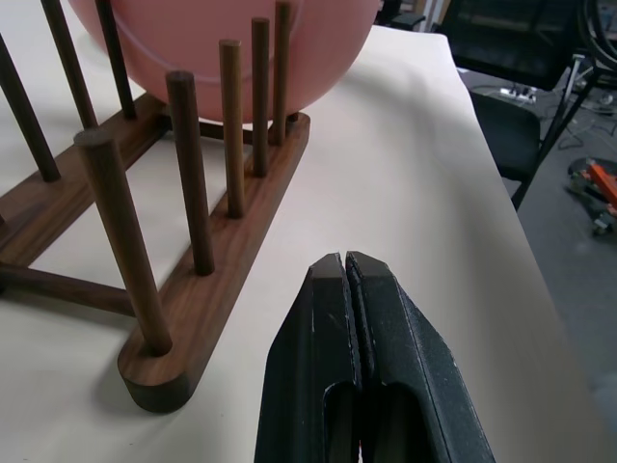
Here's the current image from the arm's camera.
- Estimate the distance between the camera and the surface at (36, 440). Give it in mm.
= 120
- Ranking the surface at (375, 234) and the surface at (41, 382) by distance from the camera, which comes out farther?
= surface at (375, 234)
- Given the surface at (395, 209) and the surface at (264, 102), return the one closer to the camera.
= surface at (264, 102)
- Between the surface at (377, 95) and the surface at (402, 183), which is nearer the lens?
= surface at (402, 183)
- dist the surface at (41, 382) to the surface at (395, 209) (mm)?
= 192
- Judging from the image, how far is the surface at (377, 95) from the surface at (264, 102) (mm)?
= 218
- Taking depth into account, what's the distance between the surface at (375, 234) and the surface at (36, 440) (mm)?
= 169
